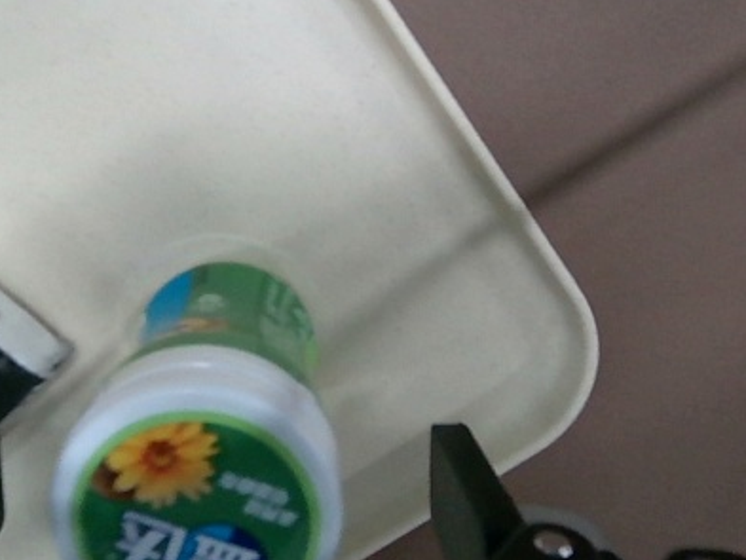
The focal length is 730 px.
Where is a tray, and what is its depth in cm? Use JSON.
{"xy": [135, 56], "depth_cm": 19.9}
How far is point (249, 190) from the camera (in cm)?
20.6
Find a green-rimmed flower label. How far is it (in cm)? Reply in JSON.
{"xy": [194, 511], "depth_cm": 13.1}
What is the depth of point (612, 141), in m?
0.203
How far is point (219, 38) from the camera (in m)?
0.198
